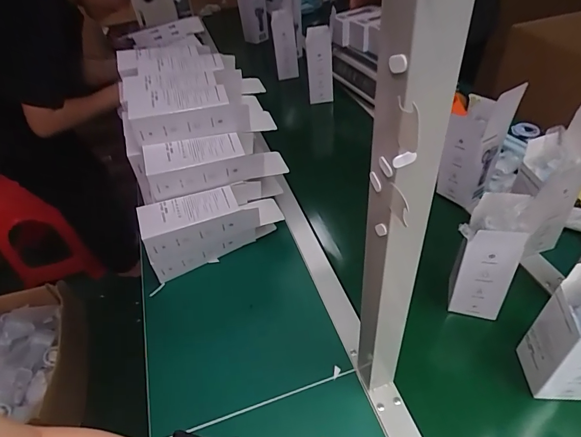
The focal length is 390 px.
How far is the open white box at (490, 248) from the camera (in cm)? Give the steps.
Edge pixels: (500, 192), (478, 317)
Physical size ≈ 18.8 cm
Size in the image = √((500 − 478)² + (317 − 192)²) = 127 px
Depth = focal length × physical size / size in the image = 390 × 18.8 / 127 = 57.7 cm
